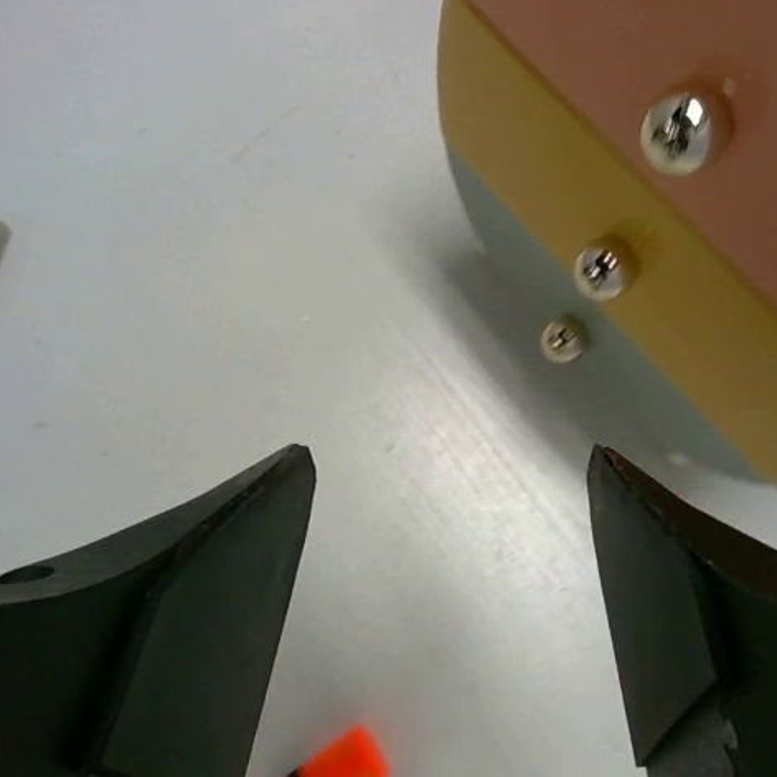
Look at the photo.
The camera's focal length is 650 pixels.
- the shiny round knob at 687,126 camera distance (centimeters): 16.2
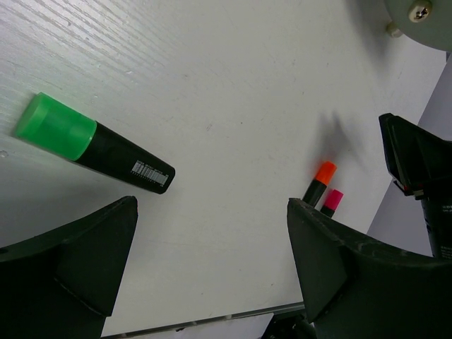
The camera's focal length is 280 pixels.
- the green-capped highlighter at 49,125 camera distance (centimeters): 14.4
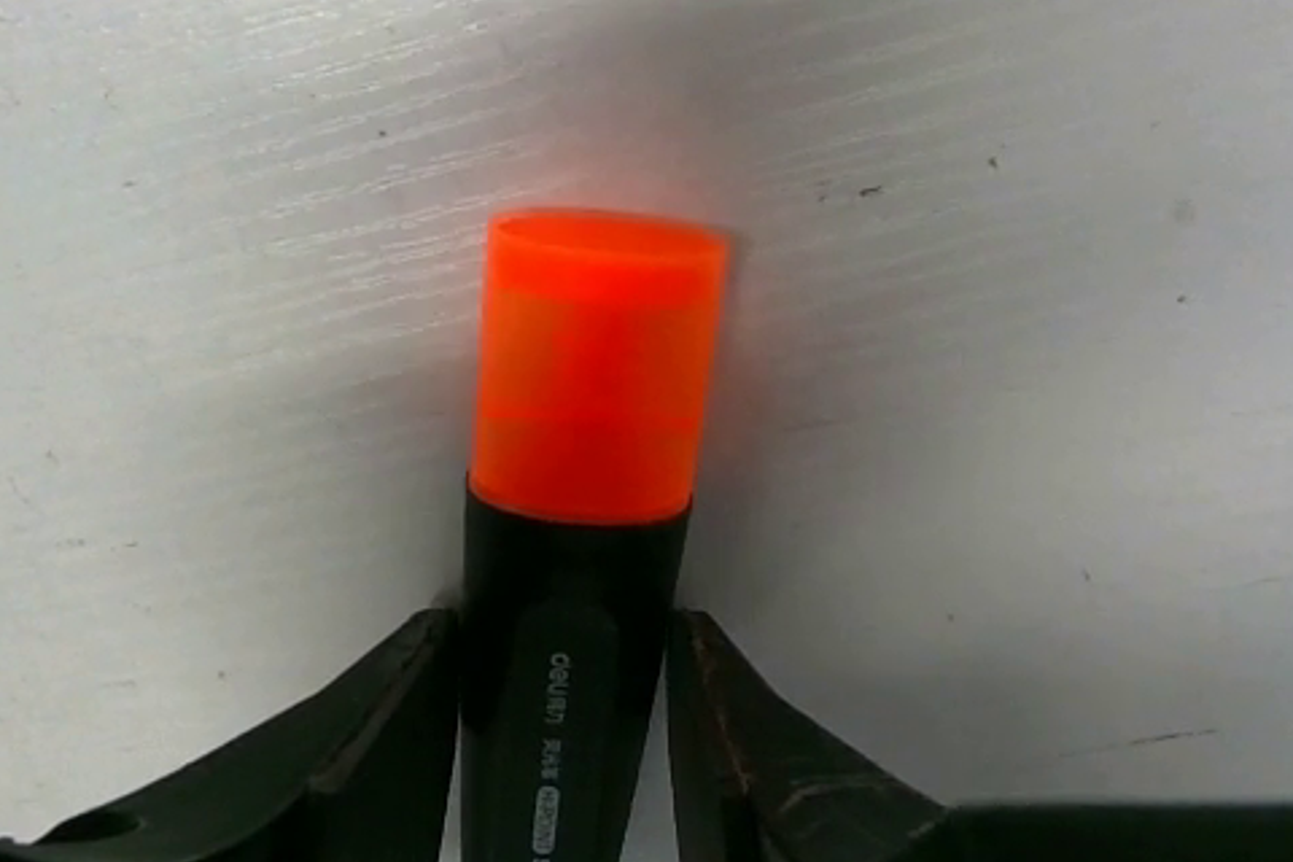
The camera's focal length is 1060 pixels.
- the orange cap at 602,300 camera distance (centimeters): 11.1
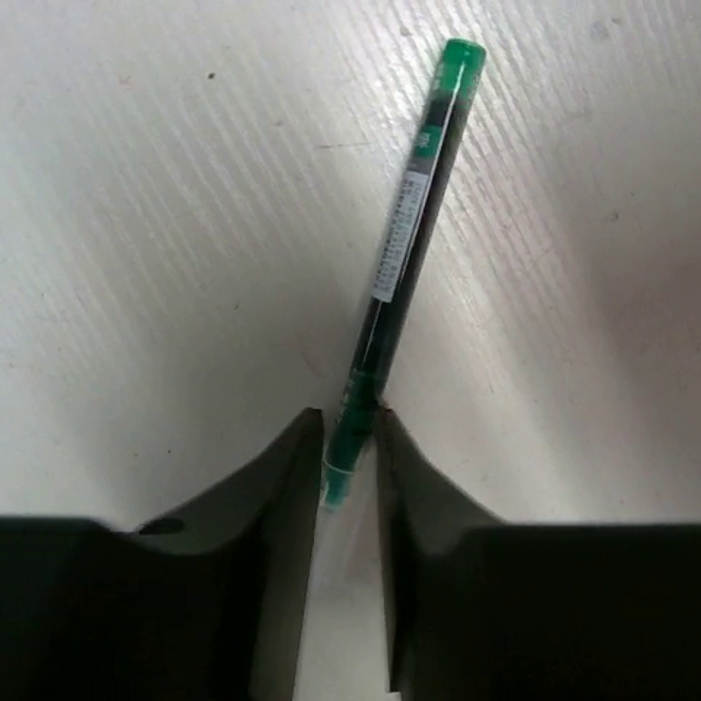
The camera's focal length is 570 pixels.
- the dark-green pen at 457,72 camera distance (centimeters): 12.6
